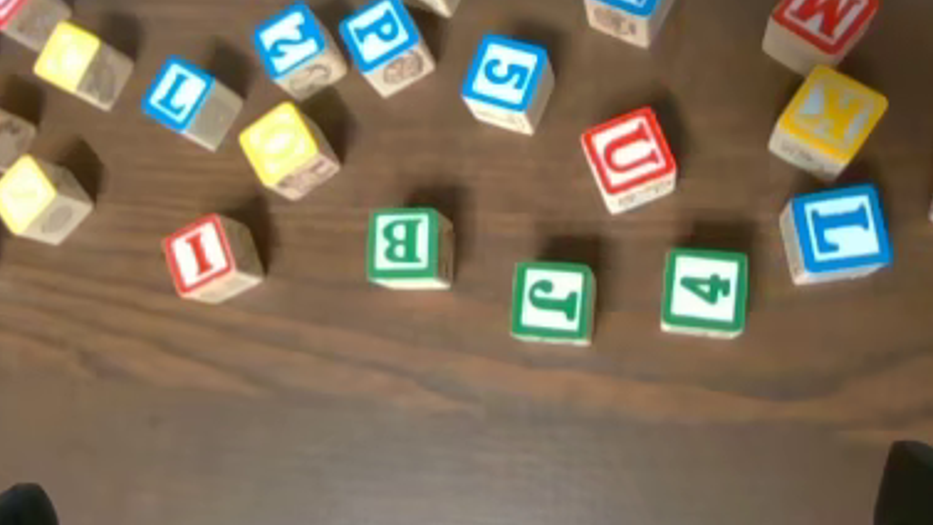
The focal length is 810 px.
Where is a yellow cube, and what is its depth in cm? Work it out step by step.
Location: (835, 110)
Endpoints: (797, 166), (854, 81)
Apparent size = sqrt((854 - 797)^2 + (166 - 81)^2) = 102 px
Actual size ≈ 3.7 cm
Depth = focal length * actual size / apparent size = 810 * 3.7 / 102 = 29.4 cm
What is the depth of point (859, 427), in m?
0.309
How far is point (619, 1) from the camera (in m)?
0.334
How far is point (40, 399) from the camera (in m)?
0.404
